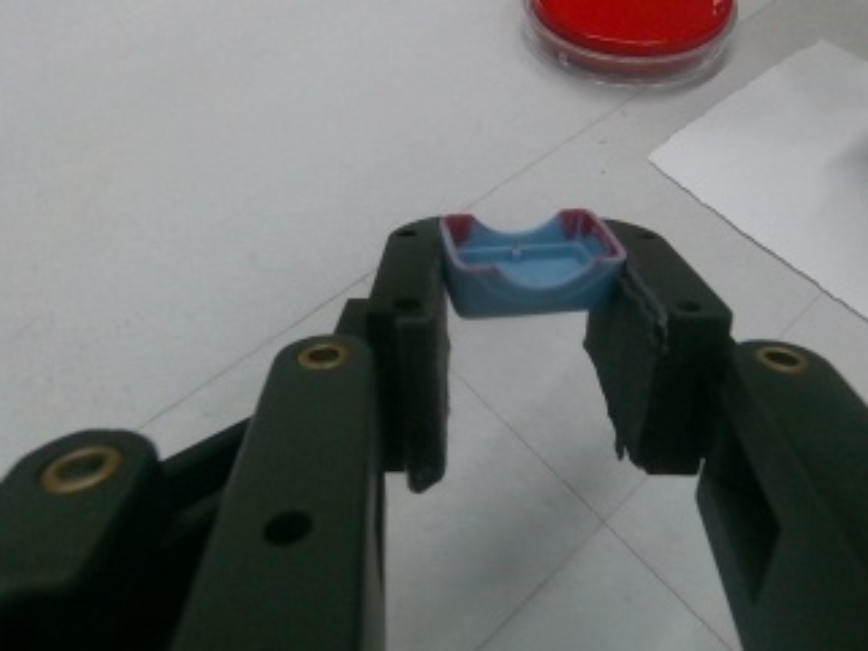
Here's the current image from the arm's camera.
Prompt: The small blue cap: how long?
Response: 2.5 cm

Prompt: depth of the small blue cap
Response: 8.2 cm

